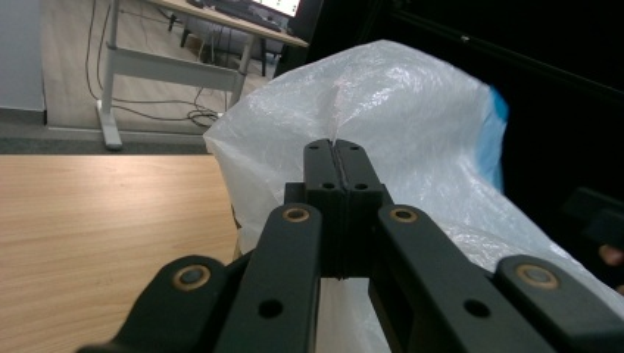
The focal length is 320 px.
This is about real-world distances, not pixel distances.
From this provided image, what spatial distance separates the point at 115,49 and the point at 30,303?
165.0cm

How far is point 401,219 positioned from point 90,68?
8.770ft

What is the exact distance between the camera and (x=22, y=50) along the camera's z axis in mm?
1302

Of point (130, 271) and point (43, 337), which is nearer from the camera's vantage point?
point (43, 337)

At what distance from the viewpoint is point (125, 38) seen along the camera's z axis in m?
2.951

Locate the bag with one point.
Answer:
[412, 111]

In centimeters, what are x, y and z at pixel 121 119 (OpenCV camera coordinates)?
(-106.0, -31.6, 176.8)

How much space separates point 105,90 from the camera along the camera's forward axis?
64.67 inches

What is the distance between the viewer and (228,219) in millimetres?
466

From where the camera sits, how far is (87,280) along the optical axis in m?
0.311

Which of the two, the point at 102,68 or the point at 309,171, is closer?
the point at 309,171

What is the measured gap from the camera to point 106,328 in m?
0.281

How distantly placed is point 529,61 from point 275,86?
1231 millimetres

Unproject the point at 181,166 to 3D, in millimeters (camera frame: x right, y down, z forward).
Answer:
(-218, -16, 535)

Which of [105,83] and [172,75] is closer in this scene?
[105,83]

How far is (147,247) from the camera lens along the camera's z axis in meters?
0.370

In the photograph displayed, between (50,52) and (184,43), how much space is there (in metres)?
1.517

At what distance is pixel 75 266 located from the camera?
0.319 m
